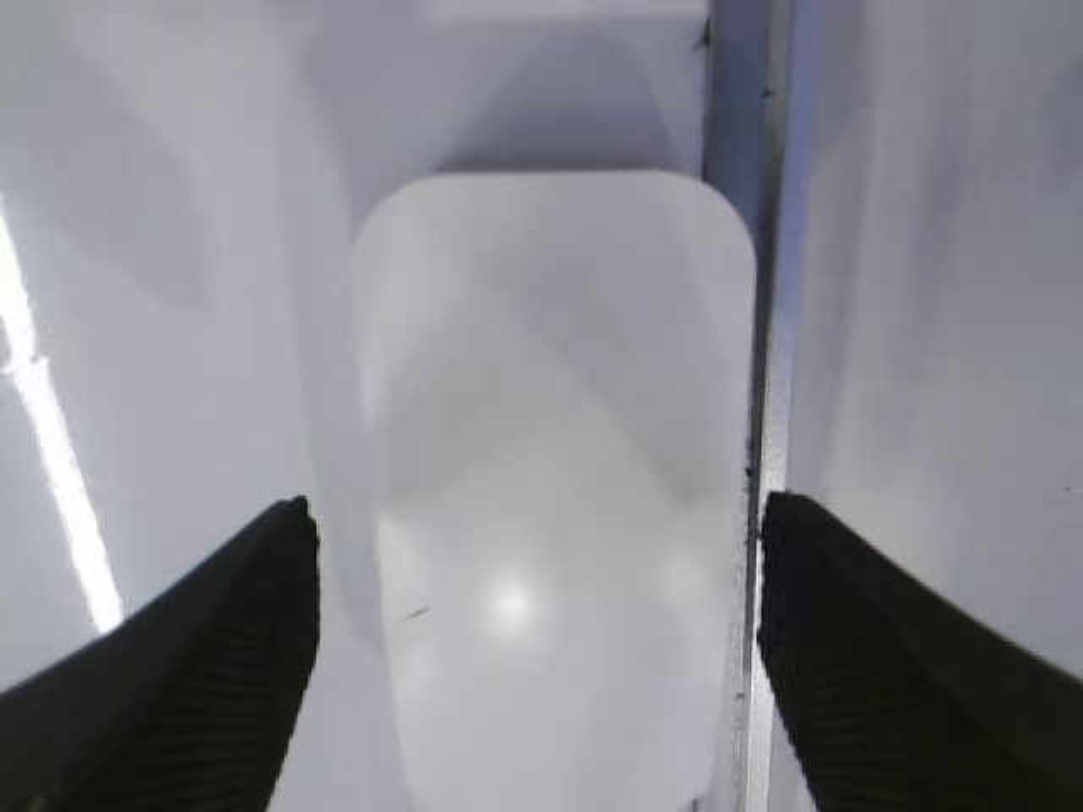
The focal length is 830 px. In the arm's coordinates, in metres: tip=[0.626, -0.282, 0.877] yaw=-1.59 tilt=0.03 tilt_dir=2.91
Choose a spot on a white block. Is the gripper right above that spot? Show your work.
White block: pixel (550, 493)
Going straight down, the gripper lands at: (536, 504)
Error right in the image ~ 0.002 m
Error up in the image ~ 0.002 m
Image right, in the arm's axes = (cos(yaw), sin(yaw)) = (cos(-1.59), sin(-1.59)) = (-0.019, -1.000)
Image up, in the arm's axes = (-sin(yaw), cos(yaw)) = (1.000, -0.019)
Move = error right * image right + error up * image up = 0.002 * (-0.019, -1.000) + 0.002 * (1.000, -0.019) = (0.002, -0.002) m
New position = tip + move = (0.626, -0.282) + (0.002, -0.002) = (0.628, -0.284) m
Length of the move = sqrt(0.002**2 + (-0.002)**2) = 0.003 m
Lined up (within 0.02 m)? 0.003 < 0.02, so yes
